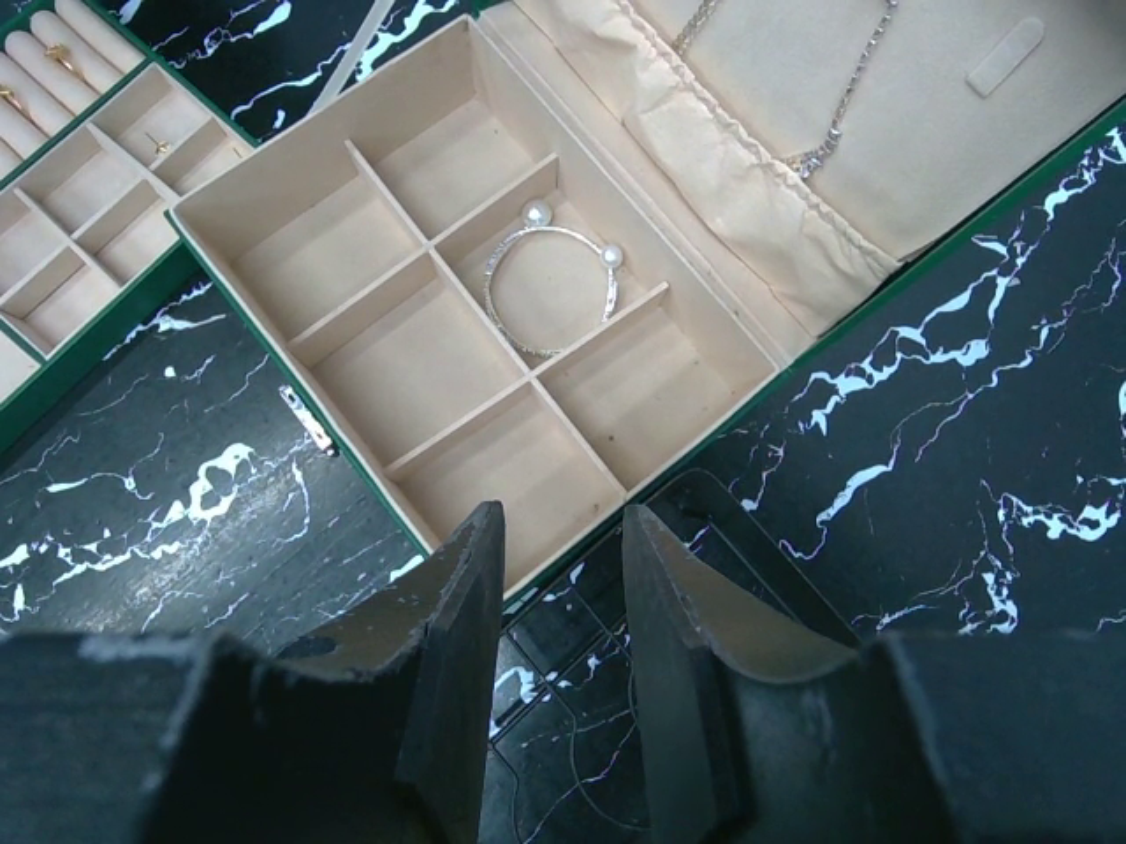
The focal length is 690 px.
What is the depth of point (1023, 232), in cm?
38.2
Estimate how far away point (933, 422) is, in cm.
35.9
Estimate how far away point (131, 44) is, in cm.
35.4
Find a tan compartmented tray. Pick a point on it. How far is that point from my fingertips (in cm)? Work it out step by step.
Where the fingertips would meet: pixel (561, 519), depth ~ 14.9 cm
Tan compartmented tray: pixel (83, 227), depth ~ 33.7 cm
Ahead = object depth - fingertip depth = 33.7 - 14.9 = 18.8 cm
Right of the fingertips ~ -23.9 cm
Down from the fingertips ~ -11.9 cm
Distance = sqrt(ahead**2 + right**2 + down**2) = sqrt(18.8**2 + (-23.9)**2 + (-11.9)**2) = 32.7 cm
